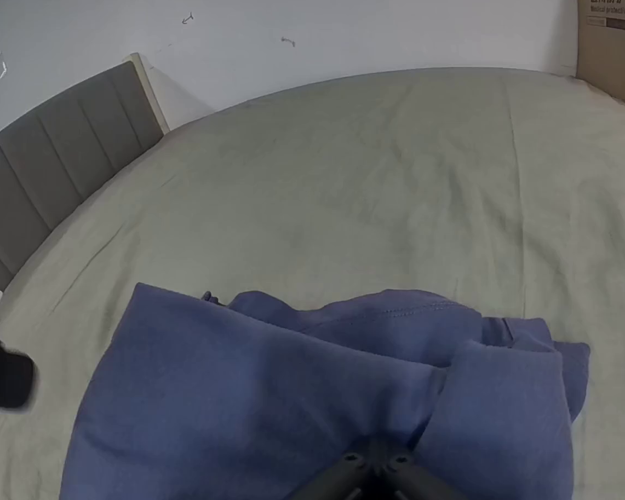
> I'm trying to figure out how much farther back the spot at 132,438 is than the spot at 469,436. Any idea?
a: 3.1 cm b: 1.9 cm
a
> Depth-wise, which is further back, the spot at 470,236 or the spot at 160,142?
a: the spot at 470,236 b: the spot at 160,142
b
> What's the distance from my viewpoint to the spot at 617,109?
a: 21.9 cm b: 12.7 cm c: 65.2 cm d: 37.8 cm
d
